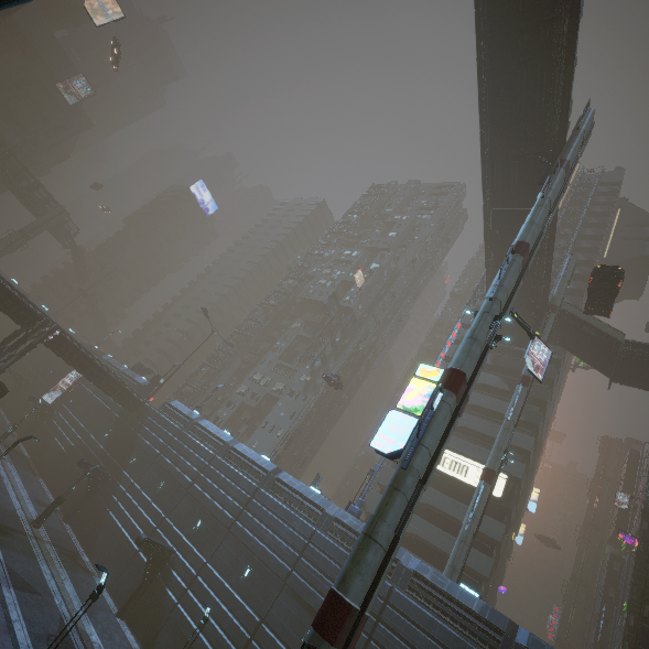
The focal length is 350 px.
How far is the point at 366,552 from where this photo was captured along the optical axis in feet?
36.1

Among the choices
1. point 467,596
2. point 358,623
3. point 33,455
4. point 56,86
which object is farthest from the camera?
point 56,86

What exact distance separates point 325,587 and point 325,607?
544 inches

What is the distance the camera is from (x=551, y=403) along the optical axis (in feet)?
137

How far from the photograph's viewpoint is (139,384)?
43448 mm

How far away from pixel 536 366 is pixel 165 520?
33.9 meters

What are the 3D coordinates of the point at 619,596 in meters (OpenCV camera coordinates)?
(33.75, 31.19, 40.90)

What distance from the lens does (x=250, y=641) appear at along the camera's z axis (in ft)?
69.4

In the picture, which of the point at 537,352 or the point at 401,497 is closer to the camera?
the point at 401,497

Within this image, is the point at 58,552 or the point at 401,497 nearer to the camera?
the point at 401,497

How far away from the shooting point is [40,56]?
238ft

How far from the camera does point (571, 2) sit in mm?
21501

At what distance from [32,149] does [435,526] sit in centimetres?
9890

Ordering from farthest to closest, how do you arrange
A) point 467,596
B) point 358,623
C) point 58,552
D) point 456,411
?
point 58,552
point 467,596
point 456,411
point 358,623

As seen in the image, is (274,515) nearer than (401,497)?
No

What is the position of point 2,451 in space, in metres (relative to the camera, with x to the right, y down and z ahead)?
(-33.44, 13.20, 35.71)

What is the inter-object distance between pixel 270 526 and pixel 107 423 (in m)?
25.8

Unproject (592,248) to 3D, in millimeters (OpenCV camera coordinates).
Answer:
(37417, -10582, 50363)

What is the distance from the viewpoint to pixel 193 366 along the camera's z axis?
79.2 metres

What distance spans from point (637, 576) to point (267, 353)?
50421mm

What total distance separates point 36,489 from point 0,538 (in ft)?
43.0

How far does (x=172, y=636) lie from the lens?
2262 centimetres

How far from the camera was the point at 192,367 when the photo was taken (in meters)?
77.4
